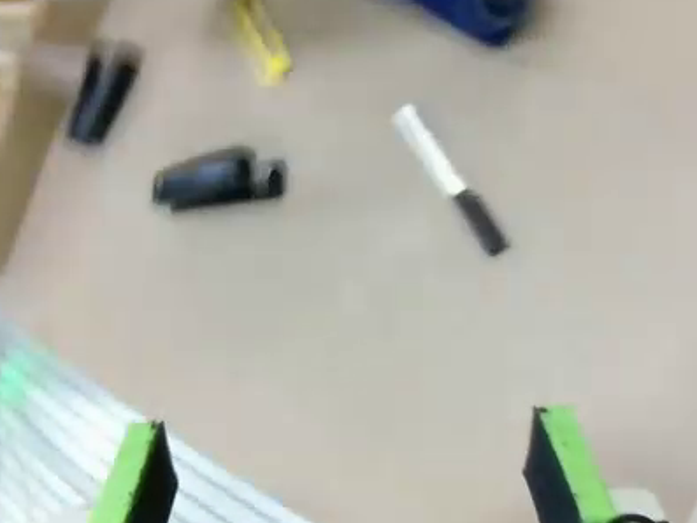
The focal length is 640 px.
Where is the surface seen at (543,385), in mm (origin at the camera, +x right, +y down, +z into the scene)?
(127, 80, 398)

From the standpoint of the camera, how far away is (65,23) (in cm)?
65.8

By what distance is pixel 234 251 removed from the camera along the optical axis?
0.53m

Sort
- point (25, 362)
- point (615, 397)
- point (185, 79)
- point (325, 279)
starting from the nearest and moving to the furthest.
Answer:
point (615, 397) < point (325, 279) < point (185, 79) < point (25, 362)

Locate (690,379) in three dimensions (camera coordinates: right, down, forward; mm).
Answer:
(217, 74, 360)

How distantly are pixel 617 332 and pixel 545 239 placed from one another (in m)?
0.08

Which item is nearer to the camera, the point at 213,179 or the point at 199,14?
the point at 213,179

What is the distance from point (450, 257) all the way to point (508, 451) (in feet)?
0.46

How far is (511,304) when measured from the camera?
16.49 inches

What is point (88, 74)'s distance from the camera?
631 millimetres

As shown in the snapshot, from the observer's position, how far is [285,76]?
547 millimetres

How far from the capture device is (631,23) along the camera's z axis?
42.1cm

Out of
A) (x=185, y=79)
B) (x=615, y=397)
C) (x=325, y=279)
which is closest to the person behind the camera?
(x=615, y=397)

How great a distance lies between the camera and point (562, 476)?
11.0cm

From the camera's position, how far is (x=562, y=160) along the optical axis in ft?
1.39

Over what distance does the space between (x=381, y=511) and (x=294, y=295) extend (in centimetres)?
17.7

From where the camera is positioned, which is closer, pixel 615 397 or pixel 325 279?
pixel 615 397

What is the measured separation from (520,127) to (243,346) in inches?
10.73

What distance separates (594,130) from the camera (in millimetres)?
418

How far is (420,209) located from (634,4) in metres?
0.23

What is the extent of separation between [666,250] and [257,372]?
31.4 cm

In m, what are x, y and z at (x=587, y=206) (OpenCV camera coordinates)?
(0.161, -0.037, 0.410)
